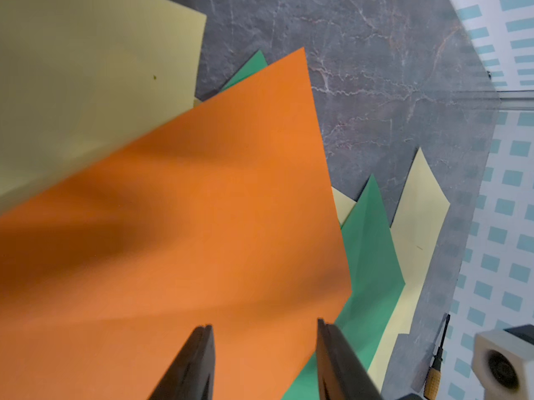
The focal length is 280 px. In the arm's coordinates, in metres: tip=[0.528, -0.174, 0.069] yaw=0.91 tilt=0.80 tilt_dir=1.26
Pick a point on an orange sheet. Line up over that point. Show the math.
Orange sheet: pixel (21, 339)
Where the gripper would land: (189, 287)
Error right in the picture ≈ -0.059 m
Error up in the picture ≈ 0.007 m (measured in the arm's xy plane; from this camera angle, the point appears below the landing spot)
Picture right, in the arm's axes = (cos(yaw), sin(yaw)) = (cos(0.91), sin(0.91)) = (0.614, 0.790)
Picture up, in the arm's axes = (-sin(yaw), cos(yaw)) = (-0.790, 0.614)
Move = error right × picture right + error up × picture up = -0.059 × (0.614, 0.790) + 0.007 × (-0.790, 0.614) = (-0.042, -0.042) m
Target = tip + move = (0.528, -0.174) + (-0.042, -0.042) = (0.486, -0.216) m
Distance to move = √((-0.042)² + (-0.042)²) = 0.059 m
Lined up before moving (within 0.02 m)? 0.059 ≥ 0.02, so no
